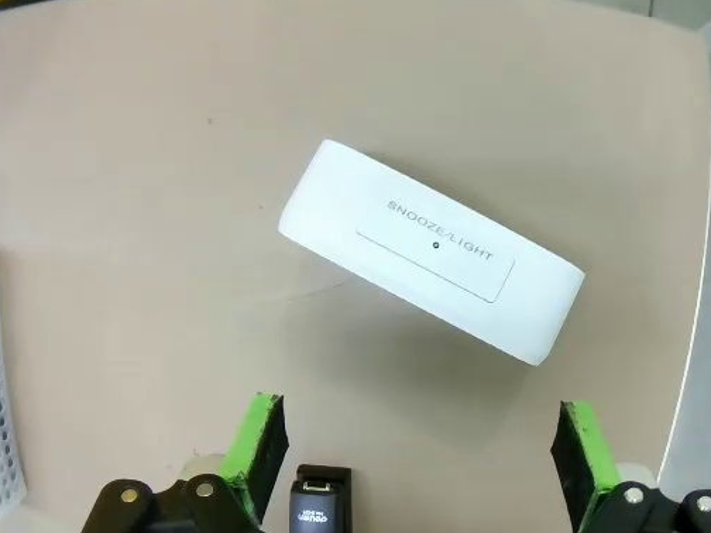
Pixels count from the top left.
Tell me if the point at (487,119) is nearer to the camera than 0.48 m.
Yes
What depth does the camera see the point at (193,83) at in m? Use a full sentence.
In this image, the depth of the point at (193,83) is roughly 0.294 m.
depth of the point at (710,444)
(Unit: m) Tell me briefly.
The depth of the point at (710,444) is 1.094 m.
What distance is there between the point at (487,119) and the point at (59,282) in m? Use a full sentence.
distance from the point at (487,119) to the point at (59,282) is roughly 0.299 m
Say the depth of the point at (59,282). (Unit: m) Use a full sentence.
Looking through the camera, the point at (59,282) is about 0.316 m away.
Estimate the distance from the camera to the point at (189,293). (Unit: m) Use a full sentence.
By my estimate, the point at (189,293) is 0.301 m from the camera.
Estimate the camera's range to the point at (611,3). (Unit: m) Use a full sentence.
The point at (611,3) lies at roughly 1.044 m from the camera.
